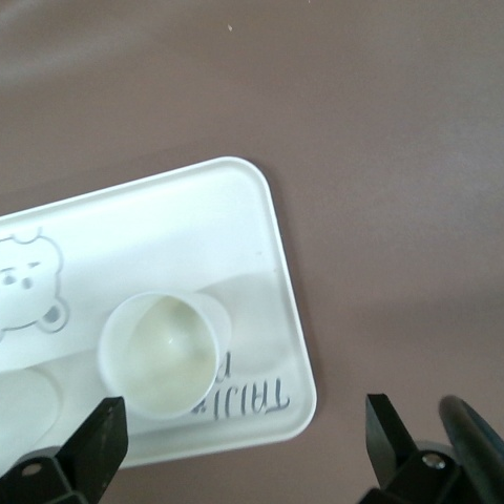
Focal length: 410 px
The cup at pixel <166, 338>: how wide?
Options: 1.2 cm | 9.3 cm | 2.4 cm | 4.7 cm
9.3 cm
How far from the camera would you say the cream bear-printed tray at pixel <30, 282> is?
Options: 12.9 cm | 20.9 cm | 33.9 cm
33.9 cm
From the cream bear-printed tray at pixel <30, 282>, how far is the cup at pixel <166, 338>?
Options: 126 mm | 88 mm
126 mm
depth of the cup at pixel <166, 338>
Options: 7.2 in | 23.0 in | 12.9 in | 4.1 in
12.9 in
